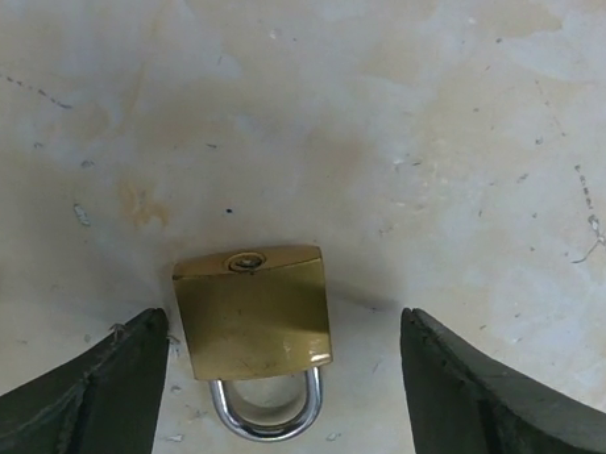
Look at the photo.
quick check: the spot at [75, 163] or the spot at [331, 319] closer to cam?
the spot at [75, 163]
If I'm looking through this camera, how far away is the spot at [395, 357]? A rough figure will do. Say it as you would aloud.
sixteen centimetres
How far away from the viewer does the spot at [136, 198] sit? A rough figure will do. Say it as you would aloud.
fourteen centimetres
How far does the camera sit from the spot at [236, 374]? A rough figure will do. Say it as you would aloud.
fourteen centimetres
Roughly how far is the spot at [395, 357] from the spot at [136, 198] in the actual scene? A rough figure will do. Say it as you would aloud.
eight centimetres
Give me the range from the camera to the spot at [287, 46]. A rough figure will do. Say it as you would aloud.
thirteen centimetres
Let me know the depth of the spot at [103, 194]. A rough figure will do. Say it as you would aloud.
fourteen centimetres
